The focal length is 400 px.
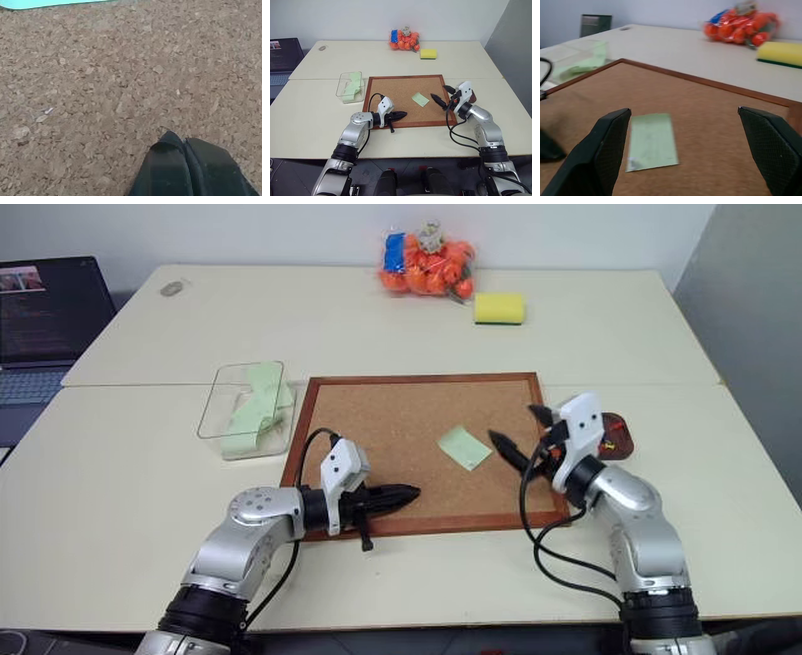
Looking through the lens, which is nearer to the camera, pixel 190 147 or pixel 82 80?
pixel 190 147

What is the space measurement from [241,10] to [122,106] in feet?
0.24

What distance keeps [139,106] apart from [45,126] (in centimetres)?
2.8

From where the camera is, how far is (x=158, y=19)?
0.489 ft

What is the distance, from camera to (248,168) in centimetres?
10.7

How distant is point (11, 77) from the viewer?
12.2cm

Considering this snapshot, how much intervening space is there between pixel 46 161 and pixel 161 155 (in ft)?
0.10

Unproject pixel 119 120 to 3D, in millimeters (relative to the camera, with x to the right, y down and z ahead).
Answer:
(-3, 7, 114)

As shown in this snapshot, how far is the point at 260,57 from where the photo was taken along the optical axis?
0.14m

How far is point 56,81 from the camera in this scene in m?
0.12

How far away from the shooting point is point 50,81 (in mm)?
122

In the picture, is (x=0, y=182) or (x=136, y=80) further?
(x=136, y=80)

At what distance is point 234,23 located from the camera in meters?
0.15

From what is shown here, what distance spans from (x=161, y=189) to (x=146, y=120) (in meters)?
0.04

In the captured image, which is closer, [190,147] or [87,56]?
[190,147]

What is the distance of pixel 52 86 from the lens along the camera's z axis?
121mm

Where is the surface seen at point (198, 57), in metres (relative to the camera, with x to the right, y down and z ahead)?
(0.023, -0.014, 0.136)

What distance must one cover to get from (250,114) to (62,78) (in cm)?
5.8

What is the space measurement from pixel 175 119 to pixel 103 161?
0.03 m

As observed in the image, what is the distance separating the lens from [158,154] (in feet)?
0.30

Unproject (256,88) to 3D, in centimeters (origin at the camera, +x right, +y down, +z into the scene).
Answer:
(4.1, -0.3, 12.9)
